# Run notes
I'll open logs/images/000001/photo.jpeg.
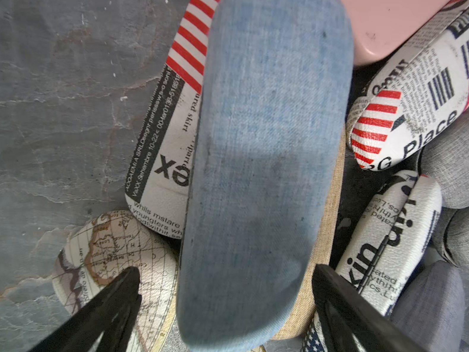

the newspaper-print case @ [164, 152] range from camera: 4 in
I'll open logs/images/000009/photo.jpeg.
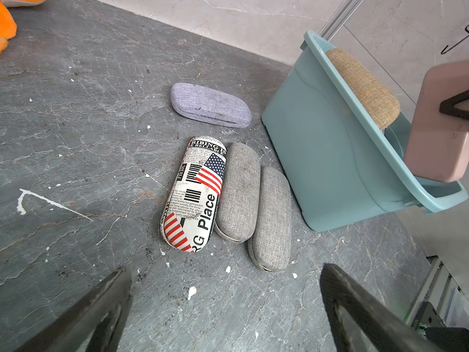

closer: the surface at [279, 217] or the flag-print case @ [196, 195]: the flag-print case @ [196, 195]
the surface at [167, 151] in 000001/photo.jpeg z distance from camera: 4 in
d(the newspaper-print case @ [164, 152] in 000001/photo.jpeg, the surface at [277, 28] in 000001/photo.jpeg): 3 in
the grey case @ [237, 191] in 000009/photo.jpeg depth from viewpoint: 11 in
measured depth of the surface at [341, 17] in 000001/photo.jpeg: 3 in
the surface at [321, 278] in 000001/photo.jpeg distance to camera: 4 in
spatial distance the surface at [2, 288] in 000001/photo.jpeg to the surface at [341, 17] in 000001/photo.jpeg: 10 in
